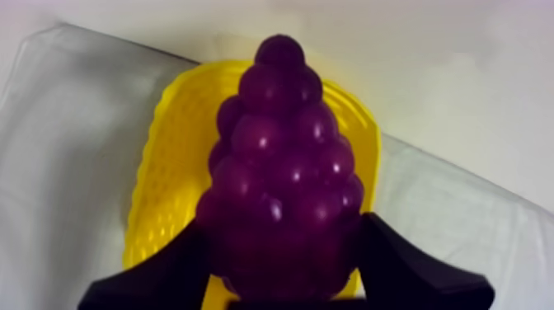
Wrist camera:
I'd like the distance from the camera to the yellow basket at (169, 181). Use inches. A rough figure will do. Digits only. 10
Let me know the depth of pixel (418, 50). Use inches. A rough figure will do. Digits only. 10
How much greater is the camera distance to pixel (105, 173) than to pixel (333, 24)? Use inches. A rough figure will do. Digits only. 3
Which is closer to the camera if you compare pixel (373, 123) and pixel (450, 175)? pixel (373, 123)
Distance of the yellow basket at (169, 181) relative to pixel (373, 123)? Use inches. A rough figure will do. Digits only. 7
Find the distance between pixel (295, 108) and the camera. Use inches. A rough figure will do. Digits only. 5
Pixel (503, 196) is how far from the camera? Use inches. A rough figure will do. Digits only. 16
